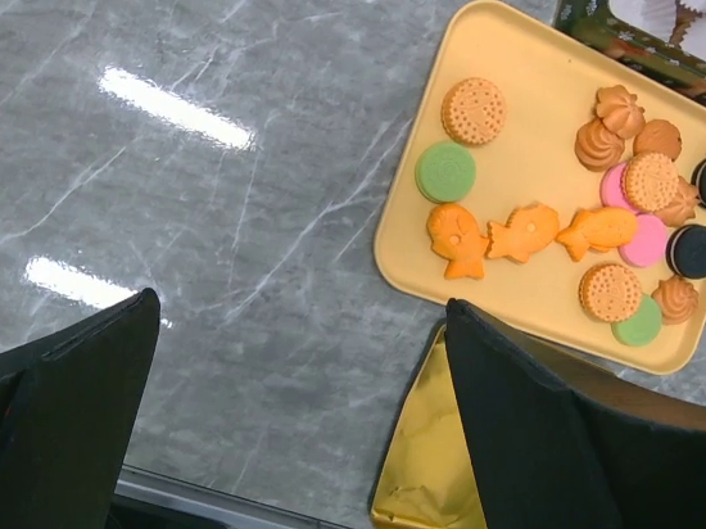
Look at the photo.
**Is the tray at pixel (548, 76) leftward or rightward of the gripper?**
right

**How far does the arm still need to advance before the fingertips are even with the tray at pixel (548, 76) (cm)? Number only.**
26.7

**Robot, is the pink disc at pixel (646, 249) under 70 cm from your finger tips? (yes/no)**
yes

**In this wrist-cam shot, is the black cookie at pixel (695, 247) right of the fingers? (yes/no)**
yes

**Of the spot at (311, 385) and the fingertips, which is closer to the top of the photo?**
the fingertips

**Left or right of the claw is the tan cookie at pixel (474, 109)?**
right

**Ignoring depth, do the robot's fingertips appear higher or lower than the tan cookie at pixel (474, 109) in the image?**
lower

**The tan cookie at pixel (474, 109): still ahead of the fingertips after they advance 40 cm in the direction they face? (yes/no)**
no

